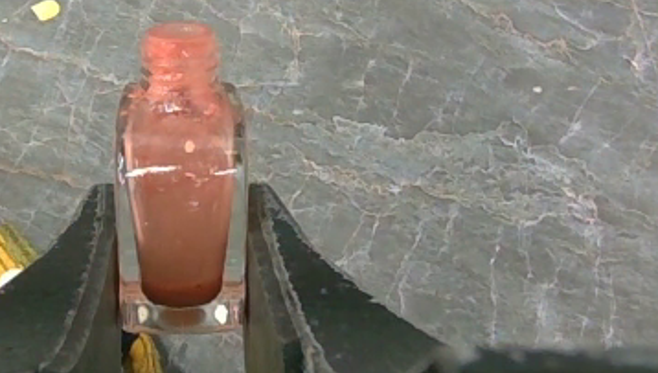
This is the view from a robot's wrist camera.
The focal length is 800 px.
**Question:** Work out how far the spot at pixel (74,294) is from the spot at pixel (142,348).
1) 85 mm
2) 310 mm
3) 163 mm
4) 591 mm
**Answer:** 3

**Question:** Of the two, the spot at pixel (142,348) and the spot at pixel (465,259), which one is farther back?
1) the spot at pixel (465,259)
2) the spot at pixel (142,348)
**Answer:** 1

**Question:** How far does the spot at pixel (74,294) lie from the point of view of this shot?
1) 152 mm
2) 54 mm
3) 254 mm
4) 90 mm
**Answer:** 4

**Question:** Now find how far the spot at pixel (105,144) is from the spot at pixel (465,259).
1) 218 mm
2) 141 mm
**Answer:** 2

